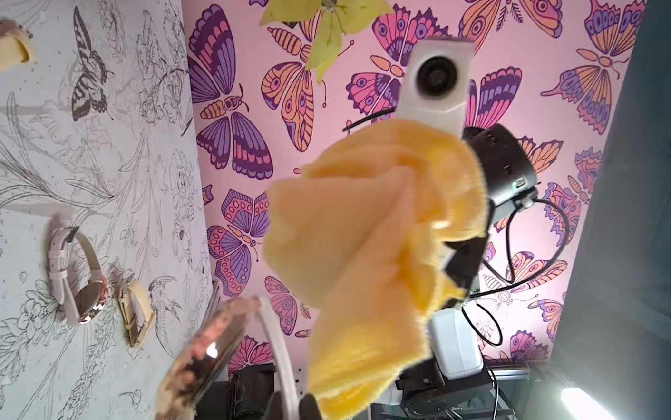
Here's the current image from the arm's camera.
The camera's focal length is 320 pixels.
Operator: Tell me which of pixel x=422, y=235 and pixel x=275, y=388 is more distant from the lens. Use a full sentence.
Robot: Between pixel x=275, y=388 and pixel x=422, y=235, the one that lies farther from the camera is pixel x=275, y=388.
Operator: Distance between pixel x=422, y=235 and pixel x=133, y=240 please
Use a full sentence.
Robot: distance from pixel x=422, y=235 to pixel x=133, y=240 is roughly 0.336 metres
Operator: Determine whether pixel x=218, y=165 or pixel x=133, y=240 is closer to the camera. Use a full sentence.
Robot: In the depth comparison of pixel x=218, y=165 and pixel x=133, y=240, the closer one is pixel x=133, y=240.
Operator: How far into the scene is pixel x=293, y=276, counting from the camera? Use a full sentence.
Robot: From where the picture was taken, pixel x=293, y=276 is about 0.132 metres away.
